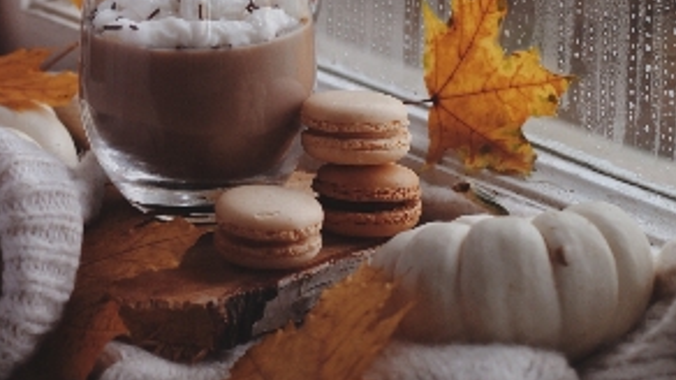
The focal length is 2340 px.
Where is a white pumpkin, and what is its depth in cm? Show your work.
Pixel: (524, 279)
Edges: (373, 265), (651, 274)
Span in the image = sqrt((651 - 373)^2 + (274 - 265)^2) = 278 px
Actual span: about 8.8 cm
Depth = focal length * actual span / span in the image = 2340 * 8.8 / 278 = 74.1 cm
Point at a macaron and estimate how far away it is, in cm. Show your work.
Pixel: (267, 225)
Edges: (216, 223), (320, 230)
Span in the image = sqrt((320 - 216)^2 + (230 - 223)^2) = 104 px
Actual span: about 3.6 cm
Depth = focal length * actual span / span in the image = 2340 * 3.6 / 104 = 81.0 cm
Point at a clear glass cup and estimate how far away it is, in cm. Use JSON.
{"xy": [195, 45], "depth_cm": 82.6}
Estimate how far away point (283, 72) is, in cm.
84.4
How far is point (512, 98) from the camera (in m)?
0.872
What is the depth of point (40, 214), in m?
0.799
